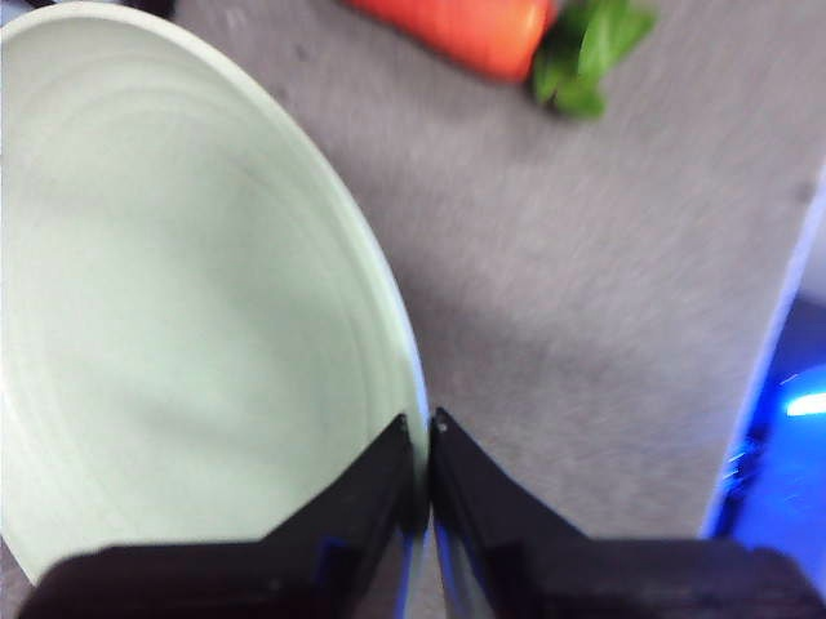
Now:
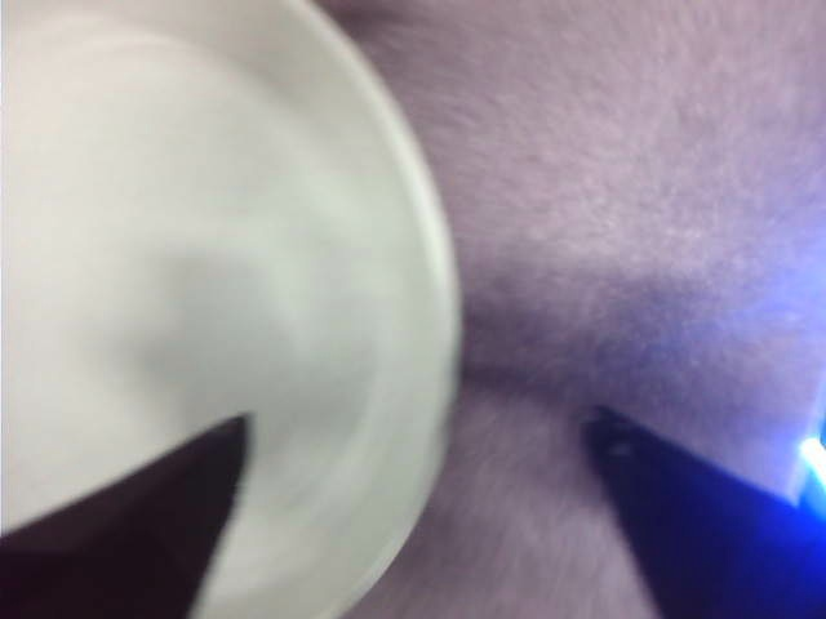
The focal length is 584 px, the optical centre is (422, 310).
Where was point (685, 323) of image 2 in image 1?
[673, 345]
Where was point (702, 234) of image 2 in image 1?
[687, 299]
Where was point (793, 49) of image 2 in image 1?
[741, 216]
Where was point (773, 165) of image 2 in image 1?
[726, 271]
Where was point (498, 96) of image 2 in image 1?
[588, 209]
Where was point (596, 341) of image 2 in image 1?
[623, 348]
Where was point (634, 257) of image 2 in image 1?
[649, 305]
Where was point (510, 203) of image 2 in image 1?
[585, 265]
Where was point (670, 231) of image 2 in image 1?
[670, 295]
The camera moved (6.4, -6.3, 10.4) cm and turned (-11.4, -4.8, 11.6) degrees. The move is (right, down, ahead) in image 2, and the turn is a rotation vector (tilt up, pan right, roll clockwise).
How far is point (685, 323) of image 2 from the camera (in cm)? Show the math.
Same point in image 1: (673, 345)
Lens distortion: small
With the camera's turn undone = (673, 345) rotated by (11.4, 4.8, -11.6) degrees = (728, 168)
Shift in y = 168 - 323 = -155 px
Pixels from centre = 168 - 310 = -142 px
Depth = (focal length * move down - pixels from centre * move ahead) / shift = (584 * (-6.3) - (-142) * 10.4) / (-155) = (-3679.2 - (-1476.8)) / (-155) = -2202.4 / (-155) = 14.2 cm
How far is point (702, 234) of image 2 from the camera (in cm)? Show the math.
Same point in image 1: (687, 299)
Lens distortion: small
With the camera's turn undone = (687, 299) rotated by (11.4, 4.8, -11.6) degrees = (738, 115)
Shift in y = 115 - 234 = -119 px
Pixels from centre = 115 - 310 = -195 px
Depth = (focal length * move down - pixels from centre * move ahead) / shift = (584 * (-6.3) - (-195) * 10.4) / (-119) = (-3679.2 - (-2028)) / (-119) = -1651.2 / (-119) = 13.9 cm
